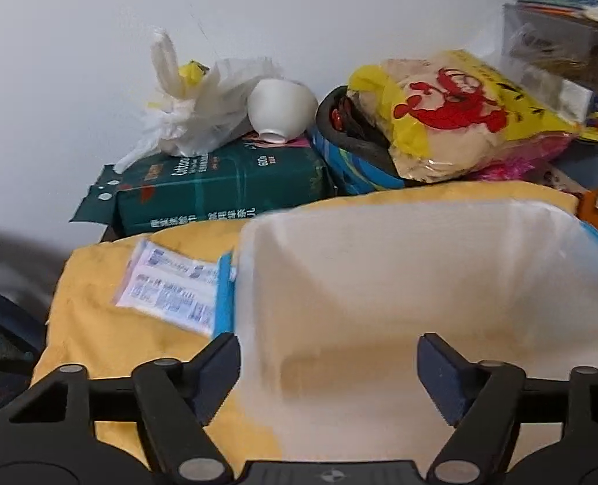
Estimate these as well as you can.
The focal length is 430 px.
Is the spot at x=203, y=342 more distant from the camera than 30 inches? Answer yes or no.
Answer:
No
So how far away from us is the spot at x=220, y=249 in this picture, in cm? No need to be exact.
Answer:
The spot at x=220, y=249 sits about 47 centimetres away.
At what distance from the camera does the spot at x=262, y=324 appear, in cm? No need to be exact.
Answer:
The camera is 24 centimetres from the spot at x=262, y=324.
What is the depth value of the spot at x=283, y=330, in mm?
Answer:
Approximately 352 millimetres.
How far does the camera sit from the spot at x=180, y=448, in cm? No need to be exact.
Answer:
7 centimetres.
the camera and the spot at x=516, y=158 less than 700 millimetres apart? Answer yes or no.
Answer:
Yes
